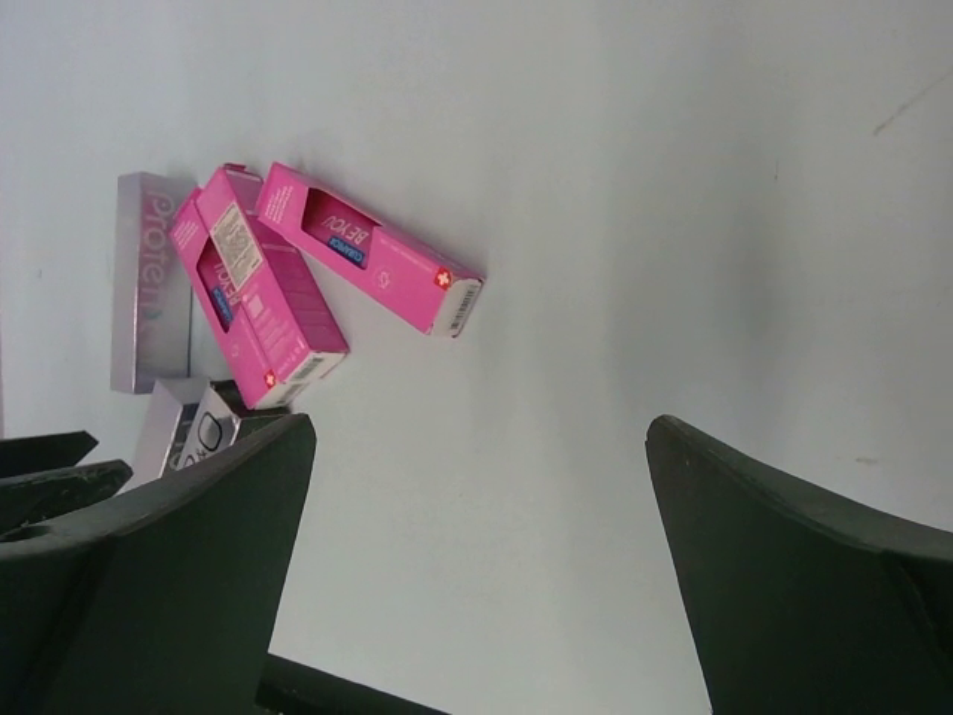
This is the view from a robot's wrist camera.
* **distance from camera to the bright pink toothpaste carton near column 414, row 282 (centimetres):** 31
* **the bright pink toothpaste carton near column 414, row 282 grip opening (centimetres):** 4
